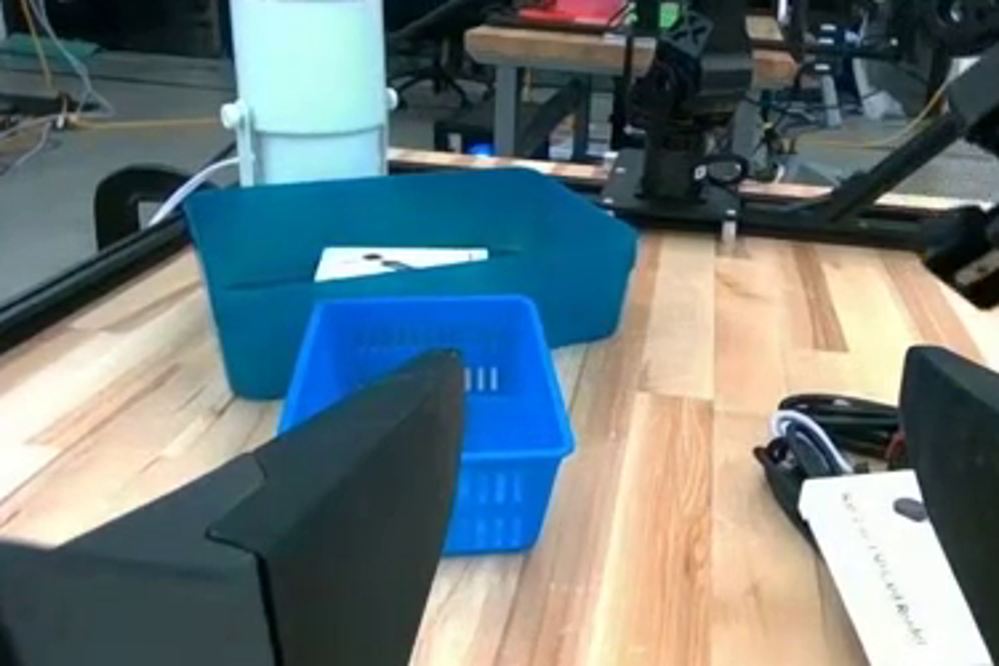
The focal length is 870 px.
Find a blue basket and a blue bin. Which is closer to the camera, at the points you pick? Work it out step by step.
Blue basket: at (368, 334), depth ≈ 45.4 cm
Blue bin: at (534, 265), depth ≈ 51.0 cm
Compare the depths: 45.4 < 51.0
Answer: blue basket
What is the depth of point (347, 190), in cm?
62.3
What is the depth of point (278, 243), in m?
0.607
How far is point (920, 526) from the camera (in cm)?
31.6
